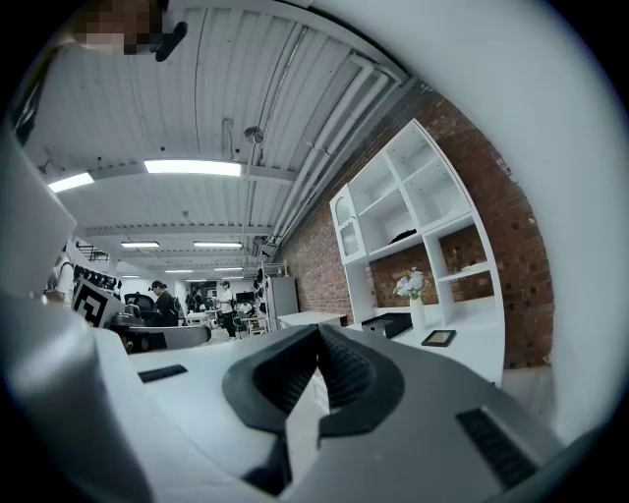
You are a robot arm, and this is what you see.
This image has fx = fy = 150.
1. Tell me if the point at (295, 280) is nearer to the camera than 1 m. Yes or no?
No.
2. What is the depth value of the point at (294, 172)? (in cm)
211
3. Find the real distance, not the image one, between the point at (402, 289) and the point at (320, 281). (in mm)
1550
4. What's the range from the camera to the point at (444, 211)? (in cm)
73
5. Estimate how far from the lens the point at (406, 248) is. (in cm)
97
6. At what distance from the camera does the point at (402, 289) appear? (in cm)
72
